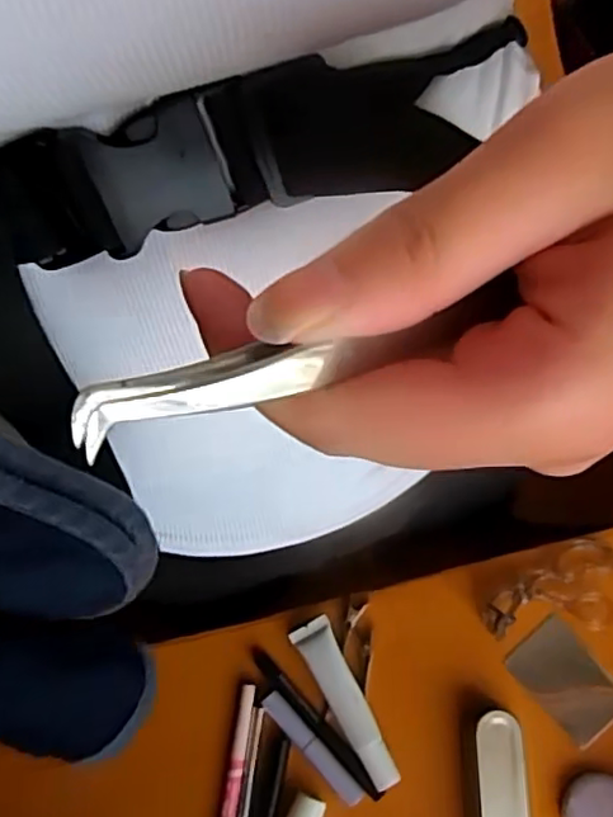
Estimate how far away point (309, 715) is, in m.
0.491
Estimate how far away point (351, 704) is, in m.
0.487
